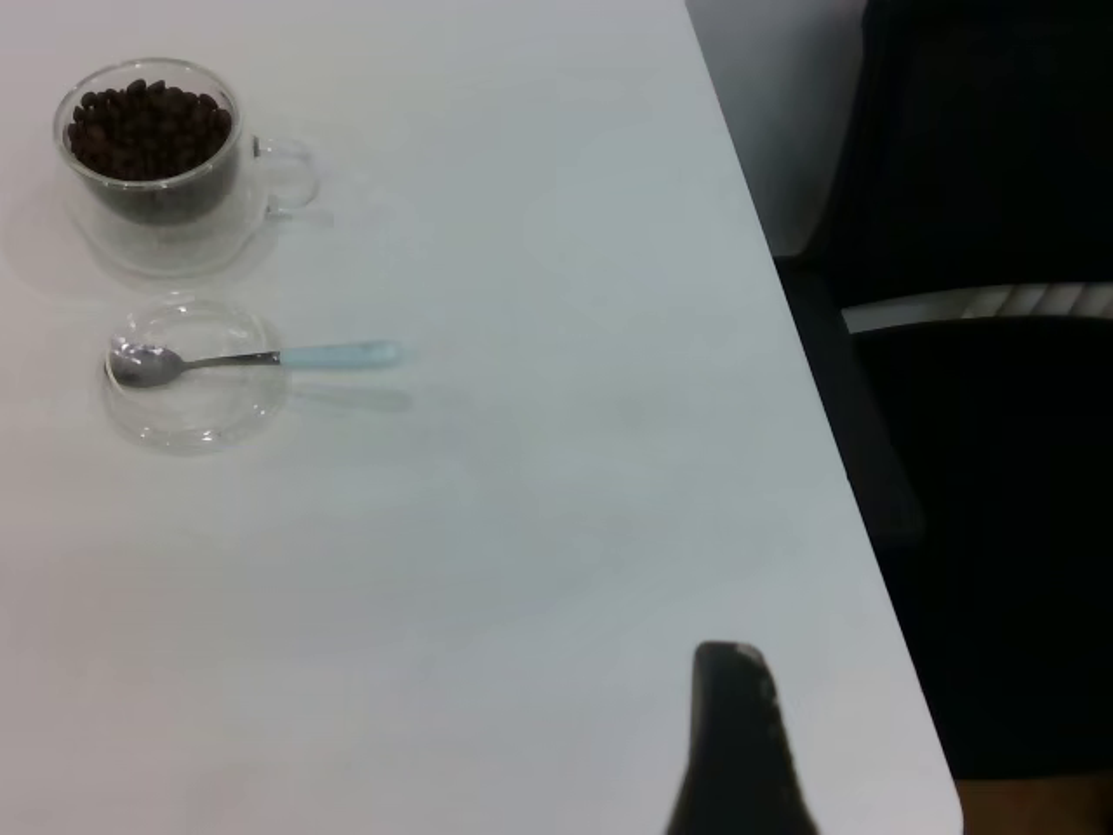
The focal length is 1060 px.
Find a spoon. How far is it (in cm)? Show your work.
Pixel: (141, 366)
Edge pixels: (108, 362), (390, 366)
Apparent span = √((390 - 108)² + (366 - 362)²) = 282 px
Physical span ≈ 13.6 cm
Depth = focal length × physical span / apparent span = 1060 × 13.6 / 282 = 51.1 cm
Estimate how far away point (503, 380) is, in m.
0.55
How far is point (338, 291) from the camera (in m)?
0.57
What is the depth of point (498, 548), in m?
0.50
